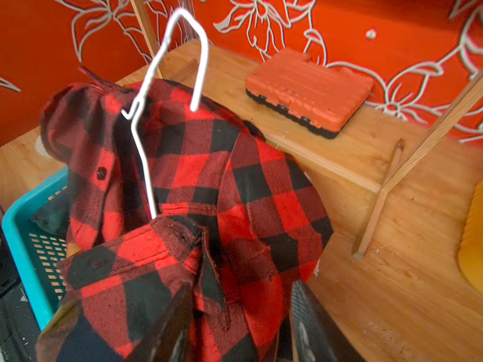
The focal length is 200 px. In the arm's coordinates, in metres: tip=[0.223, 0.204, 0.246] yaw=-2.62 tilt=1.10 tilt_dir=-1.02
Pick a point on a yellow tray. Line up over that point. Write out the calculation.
Yellow tray: pixel (474, 250)
Spot straight below the gripper: (248, 308)
Gap right in the picture ≈ 0.318 m
Gap up in the picture ≈ 0.080 m
Picture right, in the arm's axes = (cos(yaw), sin(yaw)) = (cos(-2.62), sin(-2.62)) = (-0.867, -0.498)
Picture up, in the arm's axes = (-sin(yaw), cos(yaw)) = (0.498, -0.867)
Move = gap right * picture right + gap up * picture up = 0.318 * (-0.867, -0.498) + 0.080 * (0.498, -0.867) = (-0.236, -0.228) m
Goal = tip + move = (0.223, 0.204) + (-0.236, -0.228) = (-0.013, -0.024) m
Distance to move = sqrt((-0.236)^2 + (-0.228)^2) = 0.328 m
Already lined up (within 0.02 m)? 0.328 >= 0.02, so no
